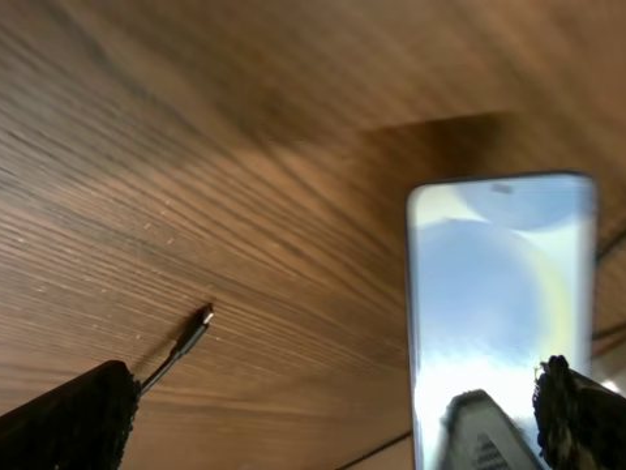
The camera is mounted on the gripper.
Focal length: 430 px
Estimate the distance that separates the spot at pixel (484, 265) and the spot at pixel (260, 62).
[A] 46.1 cm
[B] 5.4 cm
[C] 22.5 cm
[D] 11.0 cm
[D] 11.0 cm
Estimate the distance that separates the spot at pixel (621, 149) and the spot at pixel (265, 434).
[A] 22.0 cm
[B] 32.1 cm
[C] 15.1 cm
[B] 32.1 cm
Estimate the distance that separates the spot at pixel (330, 345) and the spot at pixel (455, 334).
[A] 13.4 cm
[B] 8.7 cm
[A] 13.4 cm
Camera-to-spot at pixel (265, 434) range?
[A] 21.6 cm
[B] 55.5 cm
[C] 13.5 cm
[D] 34.6 cm
[D] 34.6 cm
Find the depth of the spot at pixel (484, 265).
[A] 15.5 cm
[B] 22.3 cm
[A] 15.5 cm
What's the camera's distance to the spot at pixel (621, 149)?
[A] 39.0 cm
[B] 22.0 cm
[B] 22.0 cm
For the spot at pixel (378, 297) and the spot at pixel (455, 334), which is farther from the camera?
[A] the spot at pixel (378, 297)
[B] the spot at pixel (455, 334)
[A] the spot at pixel (378, 297)
Camera-to-spot at pixel (330, 345) range?
[A] 28.2 cm
[B] 18.0 cm
[A] 28.2 cm
